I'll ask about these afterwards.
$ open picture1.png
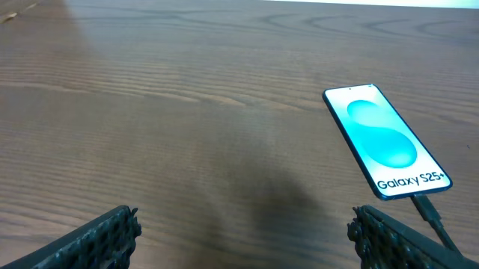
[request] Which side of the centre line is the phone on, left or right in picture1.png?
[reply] right
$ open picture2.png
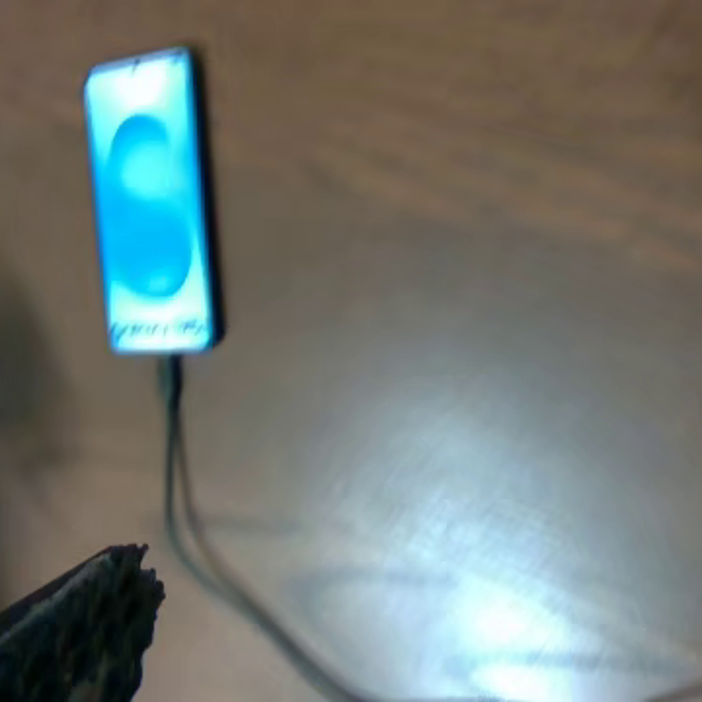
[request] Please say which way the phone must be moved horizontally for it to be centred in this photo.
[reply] right
